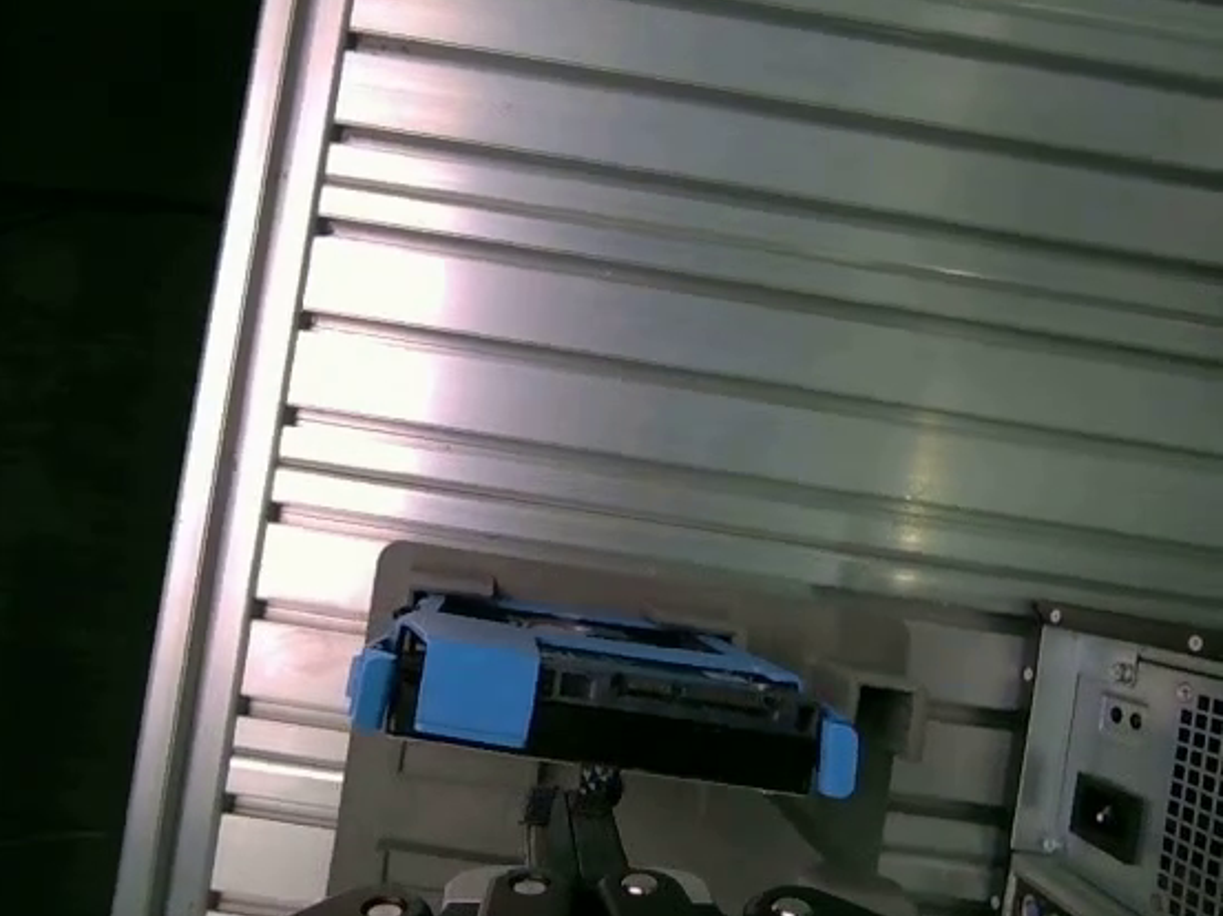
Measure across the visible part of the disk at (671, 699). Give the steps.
True size ≈ 11.4 cm
Endpoints: (357, 655), (852, 725)
Apparent size = sqrt((852 - 357)^2 + (725 - 655)^2) = 500 px
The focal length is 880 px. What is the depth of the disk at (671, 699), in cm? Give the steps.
Distance = focal length * true size / apparent size = 880 * 11.4 / 500 = 20.1 cm
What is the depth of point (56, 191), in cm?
119.0
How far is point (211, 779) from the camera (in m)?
0.354
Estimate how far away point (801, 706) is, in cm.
20.5
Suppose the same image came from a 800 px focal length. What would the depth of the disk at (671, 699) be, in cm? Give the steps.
Distance = focal length * true size / apparent size = 800 * 11.4 / 500 = 18.2 cm
